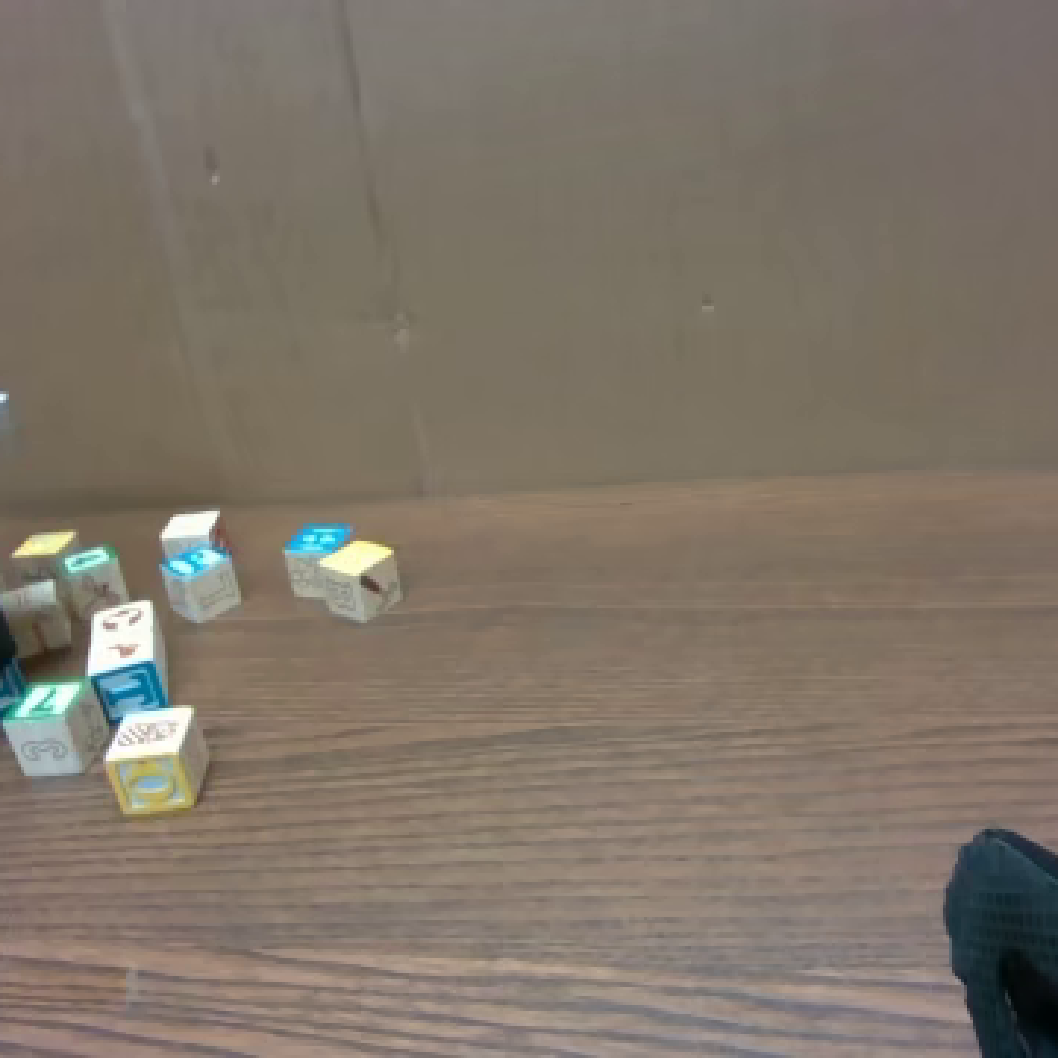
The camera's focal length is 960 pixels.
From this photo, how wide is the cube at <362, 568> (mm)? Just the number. 38
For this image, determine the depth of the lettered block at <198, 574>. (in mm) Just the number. 523
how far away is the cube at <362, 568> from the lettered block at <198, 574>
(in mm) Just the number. 96
